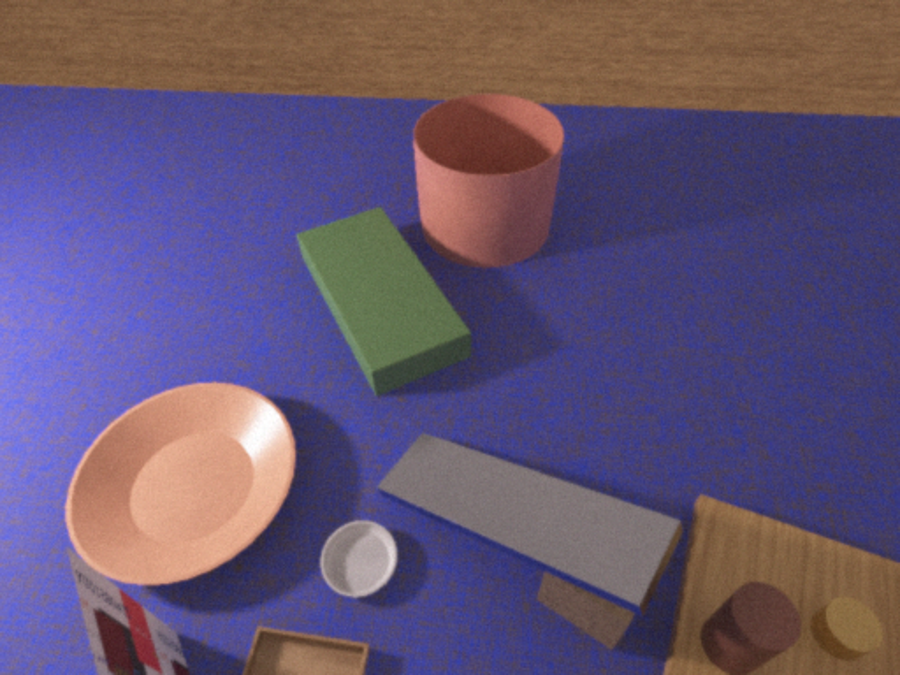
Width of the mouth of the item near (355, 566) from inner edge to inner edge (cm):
5
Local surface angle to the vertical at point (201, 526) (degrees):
89
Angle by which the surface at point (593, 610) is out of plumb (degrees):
1
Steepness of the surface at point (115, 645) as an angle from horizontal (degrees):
90
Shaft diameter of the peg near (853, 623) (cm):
3
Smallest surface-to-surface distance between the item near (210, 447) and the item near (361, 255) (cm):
7
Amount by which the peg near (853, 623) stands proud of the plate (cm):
2
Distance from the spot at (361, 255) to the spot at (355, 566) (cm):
28
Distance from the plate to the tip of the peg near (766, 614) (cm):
6
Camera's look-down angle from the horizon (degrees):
50
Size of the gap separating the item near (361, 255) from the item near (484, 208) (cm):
3
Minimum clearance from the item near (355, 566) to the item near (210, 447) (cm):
4
